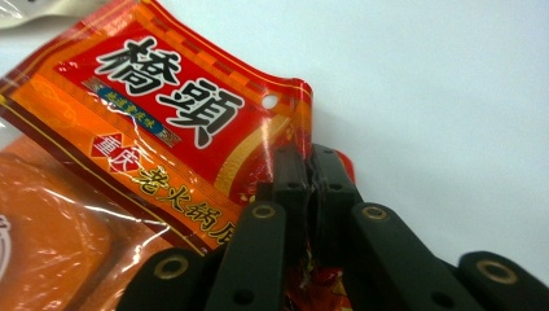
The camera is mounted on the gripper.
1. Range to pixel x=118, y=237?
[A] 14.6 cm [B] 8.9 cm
B
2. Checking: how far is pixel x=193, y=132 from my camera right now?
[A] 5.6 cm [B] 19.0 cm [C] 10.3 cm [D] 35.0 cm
C
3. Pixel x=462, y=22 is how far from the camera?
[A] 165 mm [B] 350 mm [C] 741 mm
A
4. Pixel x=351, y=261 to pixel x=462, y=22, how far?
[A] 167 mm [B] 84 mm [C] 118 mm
A
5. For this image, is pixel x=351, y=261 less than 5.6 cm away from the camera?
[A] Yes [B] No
B
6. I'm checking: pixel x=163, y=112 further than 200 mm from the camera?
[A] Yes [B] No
B
